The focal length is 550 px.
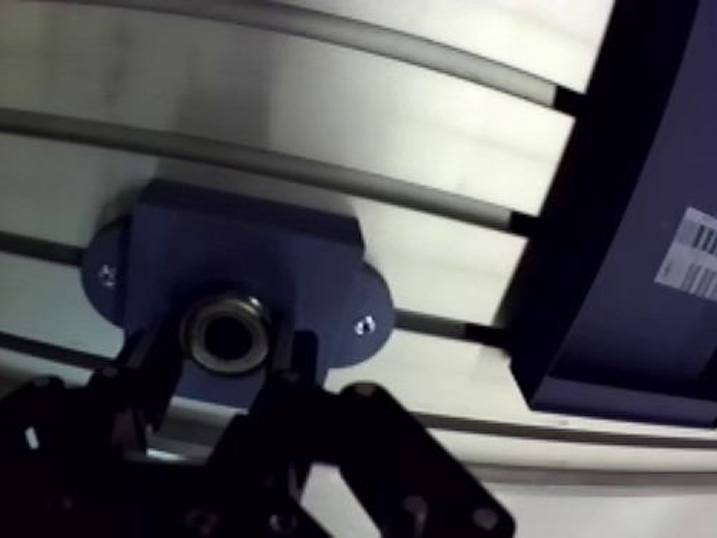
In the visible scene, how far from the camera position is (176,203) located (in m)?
0.166

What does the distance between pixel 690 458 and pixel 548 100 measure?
0.247 m

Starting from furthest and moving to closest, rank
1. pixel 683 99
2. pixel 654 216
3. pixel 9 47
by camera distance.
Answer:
pixel 654 216
pixel 683 99
pixel 9 47

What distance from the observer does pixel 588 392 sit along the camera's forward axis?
207 mm

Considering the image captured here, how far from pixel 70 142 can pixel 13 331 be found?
0.092m

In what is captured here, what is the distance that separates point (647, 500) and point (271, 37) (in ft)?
1.034

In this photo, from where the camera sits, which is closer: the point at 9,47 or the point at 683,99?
the point at 9,47

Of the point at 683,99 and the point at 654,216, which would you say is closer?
the point at 683,99

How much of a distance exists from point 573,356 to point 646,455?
11.6cm

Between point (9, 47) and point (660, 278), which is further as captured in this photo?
point (660, 278)

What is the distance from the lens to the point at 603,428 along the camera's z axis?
0.859 feet

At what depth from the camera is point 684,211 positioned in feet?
0.650

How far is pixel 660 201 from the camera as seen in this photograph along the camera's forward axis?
0.640 feet

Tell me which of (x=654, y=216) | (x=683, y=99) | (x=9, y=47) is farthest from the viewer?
(x=654, y=216)

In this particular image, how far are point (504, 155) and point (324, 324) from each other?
87mm

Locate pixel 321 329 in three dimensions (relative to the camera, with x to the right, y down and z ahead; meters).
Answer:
(-0.013, 0.021, 0.186)

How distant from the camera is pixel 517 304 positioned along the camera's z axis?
218 millimetres

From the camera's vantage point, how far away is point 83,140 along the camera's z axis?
0.175 metres

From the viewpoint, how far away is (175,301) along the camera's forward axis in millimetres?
175

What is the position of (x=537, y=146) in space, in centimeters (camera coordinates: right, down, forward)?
(6.5, -4.4, 18.8)

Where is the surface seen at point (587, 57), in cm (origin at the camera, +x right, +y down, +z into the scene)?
(8.2, -7.5, 17.3)

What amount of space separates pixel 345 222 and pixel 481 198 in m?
0.050

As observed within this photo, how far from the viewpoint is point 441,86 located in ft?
0.577
